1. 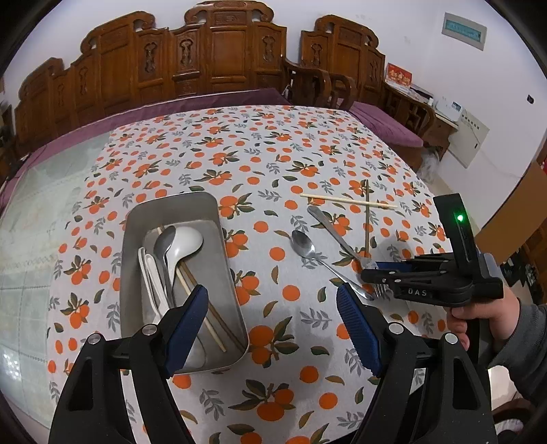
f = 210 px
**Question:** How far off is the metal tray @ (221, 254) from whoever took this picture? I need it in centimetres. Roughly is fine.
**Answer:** 27 cm

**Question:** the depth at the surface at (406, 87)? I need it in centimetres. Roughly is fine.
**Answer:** 116 cm

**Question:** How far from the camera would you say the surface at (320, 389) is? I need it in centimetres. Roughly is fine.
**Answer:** 18 cm

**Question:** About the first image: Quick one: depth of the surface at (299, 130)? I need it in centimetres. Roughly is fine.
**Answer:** 51 cm

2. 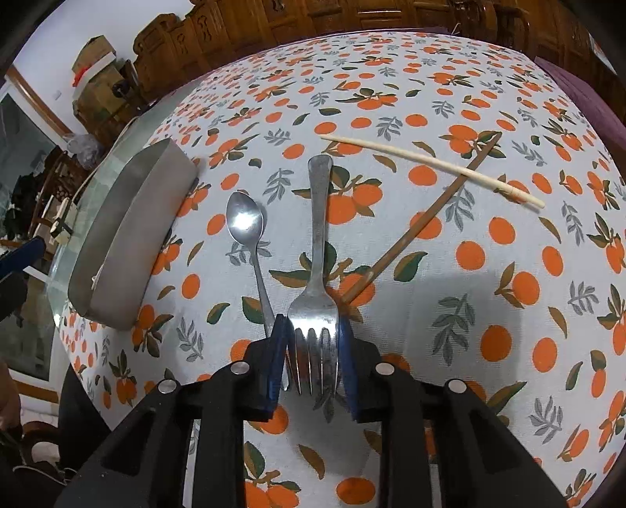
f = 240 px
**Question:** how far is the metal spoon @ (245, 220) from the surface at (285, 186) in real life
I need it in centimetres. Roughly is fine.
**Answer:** 4 cm

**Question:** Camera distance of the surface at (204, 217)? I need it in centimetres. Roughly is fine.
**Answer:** 20 cm

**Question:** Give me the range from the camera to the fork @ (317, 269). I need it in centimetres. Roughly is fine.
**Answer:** 14 cm

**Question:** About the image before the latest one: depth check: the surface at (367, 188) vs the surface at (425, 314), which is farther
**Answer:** the surface at (367, 188)

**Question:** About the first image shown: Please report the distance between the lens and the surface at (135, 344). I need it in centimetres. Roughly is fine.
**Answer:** 6 cm

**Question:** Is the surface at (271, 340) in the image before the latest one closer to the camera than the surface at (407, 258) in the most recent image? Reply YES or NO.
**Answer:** NO

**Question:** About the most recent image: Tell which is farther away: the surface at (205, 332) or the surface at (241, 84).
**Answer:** the surface at (241, 84)

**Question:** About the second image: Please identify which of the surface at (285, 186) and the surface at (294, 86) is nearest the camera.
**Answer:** the surface at (285, 186)

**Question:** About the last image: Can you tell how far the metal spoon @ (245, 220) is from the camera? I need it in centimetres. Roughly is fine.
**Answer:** 17 cm

